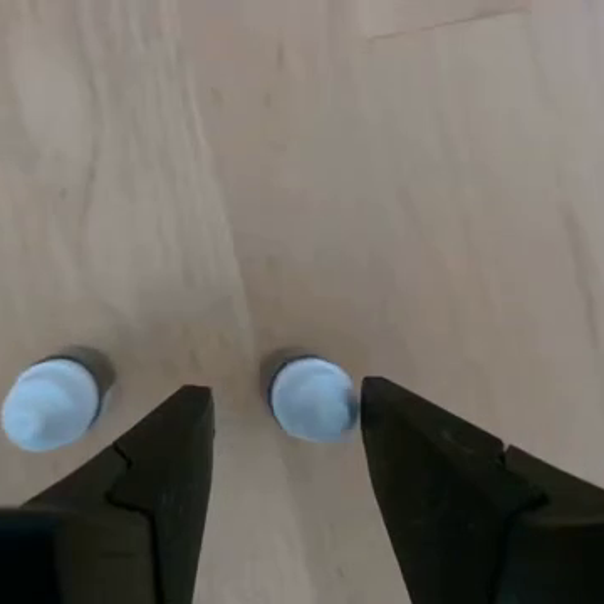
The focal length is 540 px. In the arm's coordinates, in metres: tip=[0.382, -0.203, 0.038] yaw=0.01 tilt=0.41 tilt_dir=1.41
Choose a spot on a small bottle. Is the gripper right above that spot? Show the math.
Small bottle: at (52, 408)
Spot straight below the gripper: (289, 397)
Offset right in the image ~ -0.045 m
Offset up in the image ~ -0.001 m
Image right, in the arm's axes = (cos(yaw), sin(yaw)) = (cos(0.01), sin(0.01)) = (1.000, 0.010)
Image up, in the arm's axes = (-sin(yaw), cos(yaw)) = (-0.010, 1.000)
Move = offset right * image right + offset up * image up = -0.045 * (1.000, 0.010) + (-0.001) * (-0.010, 1.000) = (-0.045, -0.001) m
Target = tip + move = (0.382, -0.203) + (-0.045, -0.001) = (0.337, -0.204) m
Distance to move = sqrt((-0.045)**2 + (-0.001)**2) = 0.045 m
Lined up (within 0.02 m)? 0.045 >= 0.02, so no
